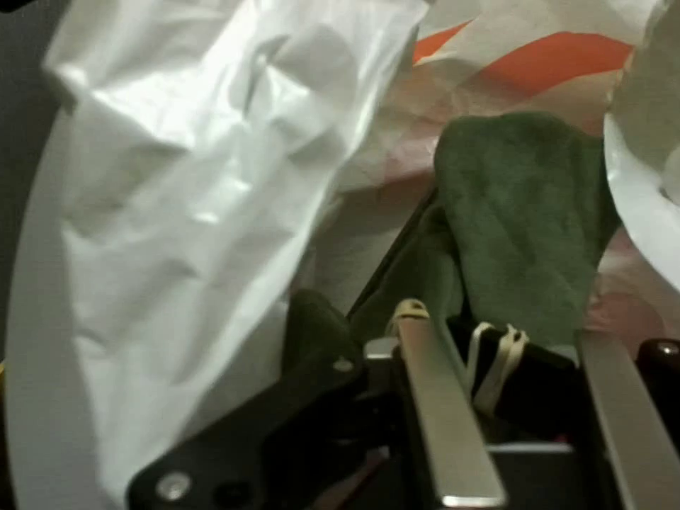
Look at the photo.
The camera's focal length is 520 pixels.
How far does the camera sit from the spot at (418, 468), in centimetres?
8.4 centimetres
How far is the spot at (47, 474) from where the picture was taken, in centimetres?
37.3 centimetres
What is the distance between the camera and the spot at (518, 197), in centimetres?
17.8 centimetres
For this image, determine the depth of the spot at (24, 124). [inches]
62.7 inches
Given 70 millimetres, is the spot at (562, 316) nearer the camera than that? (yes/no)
No
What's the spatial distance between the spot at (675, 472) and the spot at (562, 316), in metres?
0.093 metres
